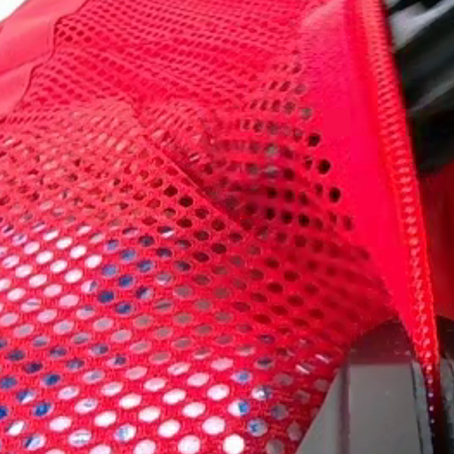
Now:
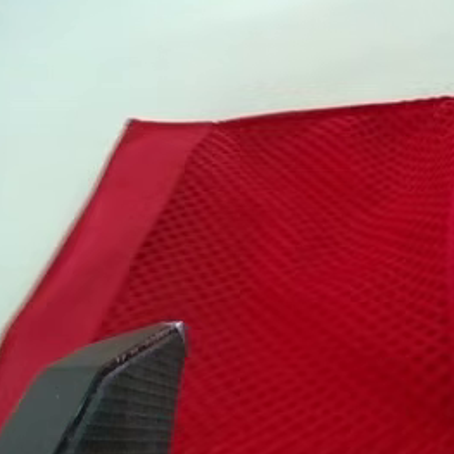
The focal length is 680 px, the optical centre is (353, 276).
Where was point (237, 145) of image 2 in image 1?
out of view
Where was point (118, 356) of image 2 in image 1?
on the gripper
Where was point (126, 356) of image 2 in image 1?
on the gripper
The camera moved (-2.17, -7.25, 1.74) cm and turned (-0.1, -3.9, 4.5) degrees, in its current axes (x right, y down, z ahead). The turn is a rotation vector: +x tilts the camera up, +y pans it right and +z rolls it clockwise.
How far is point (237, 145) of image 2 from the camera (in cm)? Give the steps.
Same point in image 1: out of view, so can't triangulate
Estimated depth: about 24.1 cm
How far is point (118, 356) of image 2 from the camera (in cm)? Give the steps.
Same point in image 1: it moves with the camera, so can't triangulate
Estimated depth: about 8.2 cm
